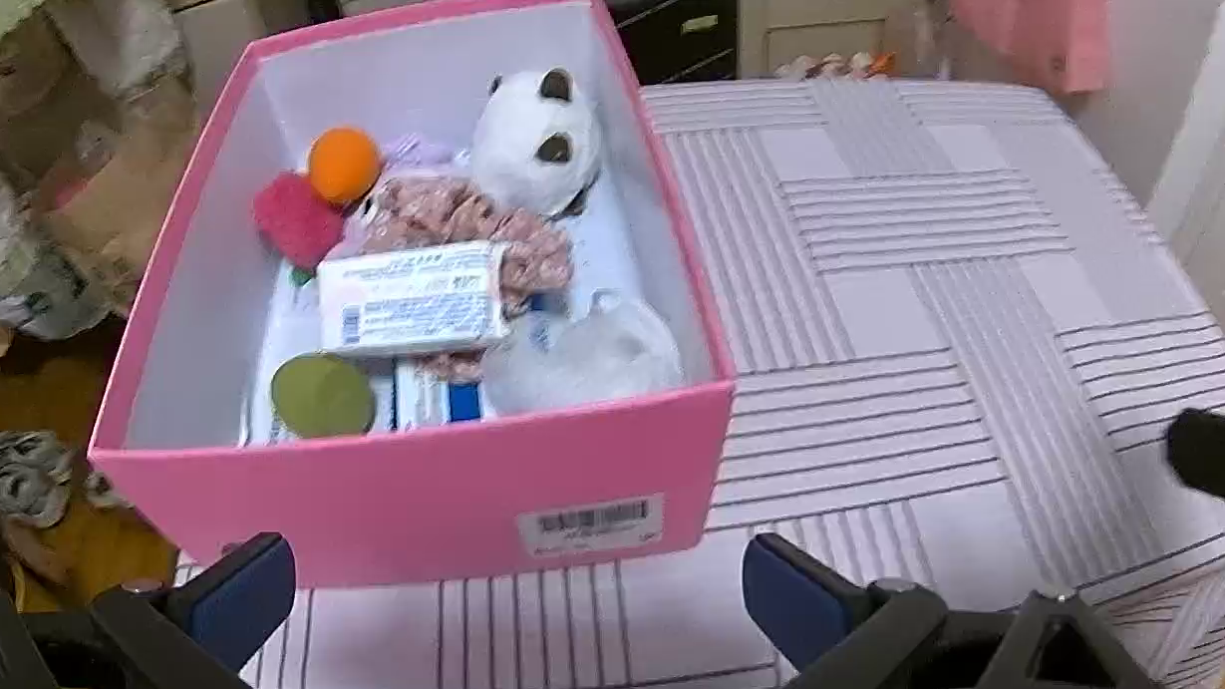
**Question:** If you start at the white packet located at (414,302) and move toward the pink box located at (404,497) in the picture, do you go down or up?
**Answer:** down

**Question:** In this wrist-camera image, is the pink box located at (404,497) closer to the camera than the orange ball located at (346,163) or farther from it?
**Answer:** closer

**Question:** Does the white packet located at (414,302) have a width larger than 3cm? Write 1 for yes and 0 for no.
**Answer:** 1

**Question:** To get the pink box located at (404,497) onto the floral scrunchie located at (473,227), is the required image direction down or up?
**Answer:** up

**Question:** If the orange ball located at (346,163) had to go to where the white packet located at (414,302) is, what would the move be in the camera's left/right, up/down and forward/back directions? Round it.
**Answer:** right: 5cm, down: 8cm and back: 7cm

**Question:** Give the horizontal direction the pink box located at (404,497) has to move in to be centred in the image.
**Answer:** right

